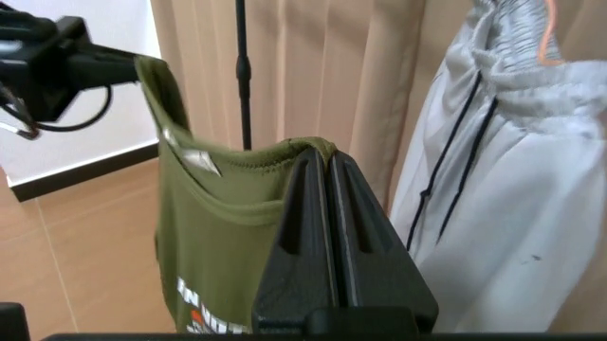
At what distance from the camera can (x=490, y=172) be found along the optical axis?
0.26 m

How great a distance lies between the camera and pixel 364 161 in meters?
0.75

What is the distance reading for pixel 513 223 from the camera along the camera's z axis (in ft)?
0.75

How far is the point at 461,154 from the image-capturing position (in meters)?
0.31

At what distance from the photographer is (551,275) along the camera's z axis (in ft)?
0.68

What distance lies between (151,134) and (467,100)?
5.644 ft

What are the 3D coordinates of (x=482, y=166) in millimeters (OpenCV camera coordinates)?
(164, -5, 279)

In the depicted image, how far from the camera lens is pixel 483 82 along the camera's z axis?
292 mm

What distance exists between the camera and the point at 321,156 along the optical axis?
12.2 centimetres

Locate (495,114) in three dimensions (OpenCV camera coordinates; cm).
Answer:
(16.9, -5.1, 26.7)

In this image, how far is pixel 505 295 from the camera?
0.24 metres

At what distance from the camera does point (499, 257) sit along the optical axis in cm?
24.5

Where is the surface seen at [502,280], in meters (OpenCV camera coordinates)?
(0.159, 0.087, 0.243)
